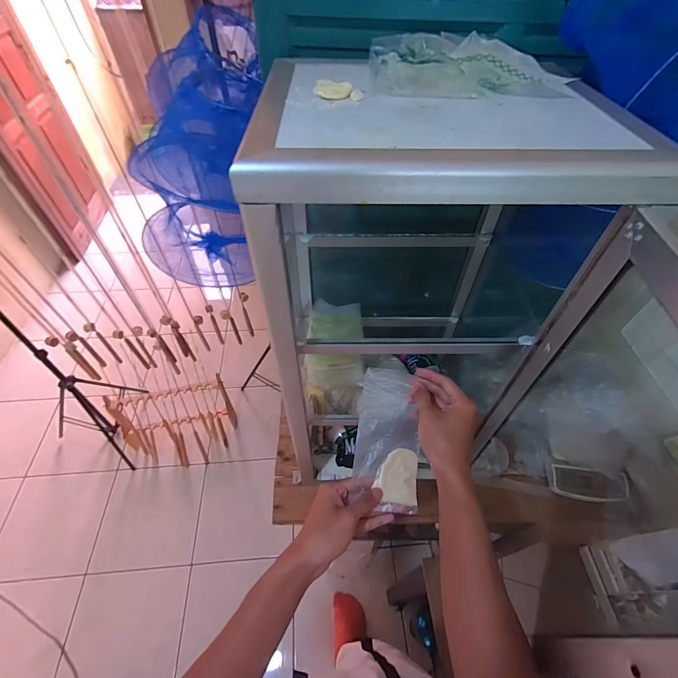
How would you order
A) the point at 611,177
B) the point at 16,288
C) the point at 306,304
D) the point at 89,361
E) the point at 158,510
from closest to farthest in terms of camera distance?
the point at 611,177
the point at 306,304
the point at 16,288
the point at 89,361
the point at 158,510

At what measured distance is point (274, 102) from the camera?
337mm

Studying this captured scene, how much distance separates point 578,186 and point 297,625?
1.540 metres

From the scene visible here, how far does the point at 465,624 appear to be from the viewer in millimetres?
384

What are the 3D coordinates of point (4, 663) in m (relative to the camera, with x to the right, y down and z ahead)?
(-1.114, 1.079, 1.172)

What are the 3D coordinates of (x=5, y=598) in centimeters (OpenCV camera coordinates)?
(-119.3, 92.8, 126.2)

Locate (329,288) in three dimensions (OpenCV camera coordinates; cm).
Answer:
(-2.2, -11.5, 80.7)

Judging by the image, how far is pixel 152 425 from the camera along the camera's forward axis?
1529 mm

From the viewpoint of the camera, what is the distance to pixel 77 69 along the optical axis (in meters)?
0.694

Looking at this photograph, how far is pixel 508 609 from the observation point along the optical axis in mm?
383

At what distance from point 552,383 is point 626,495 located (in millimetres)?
254

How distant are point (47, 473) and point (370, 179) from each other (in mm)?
1975

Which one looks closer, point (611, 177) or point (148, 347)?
point (611, 177)

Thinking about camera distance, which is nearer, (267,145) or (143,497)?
(267,145)

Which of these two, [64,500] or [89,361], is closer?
[89,361]

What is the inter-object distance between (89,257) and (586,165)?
117.7cm

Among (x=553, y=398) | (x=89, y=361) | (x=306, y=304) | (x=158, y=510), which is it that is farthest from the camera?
(x=158, y=510)

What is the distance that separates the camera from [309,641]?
1218mm

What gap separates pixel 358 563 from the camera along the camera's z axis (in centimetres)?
132.3

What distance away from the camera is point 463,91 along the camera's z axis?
36.3cm

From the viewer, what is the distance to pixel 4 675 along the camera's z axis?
1155 millimetres

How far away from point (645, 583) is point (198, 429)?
1.522 m

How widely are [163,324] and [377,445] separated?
102.6cm
